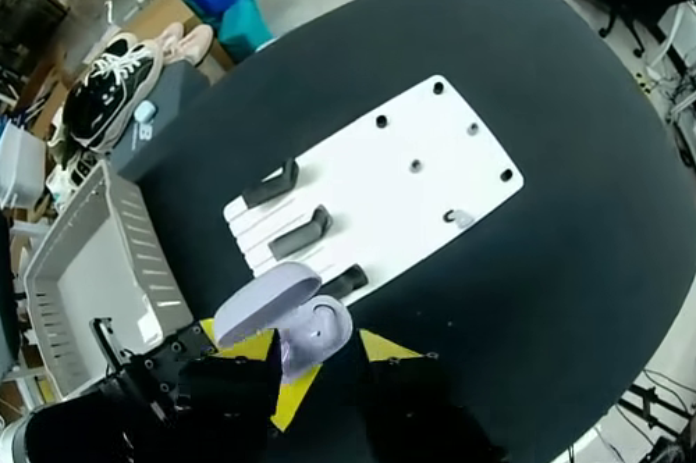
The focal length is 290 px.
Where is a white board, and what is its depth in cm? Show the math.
Location: (418, 160)
Opposite edges: (330, 136), (414, 264)
Size in the image = sqrt((414 - 330)**2 + (264 - 136)**2) = 153 px
Actual size ~ 15.9 cm
Depth = focal length * actual size / size in the image = 290 * 15.9 / 153 = 30.1 cm
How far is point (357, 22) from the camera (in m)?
0.333
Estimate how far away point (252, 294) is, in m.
0.102
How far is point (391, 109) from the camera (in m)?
0.298
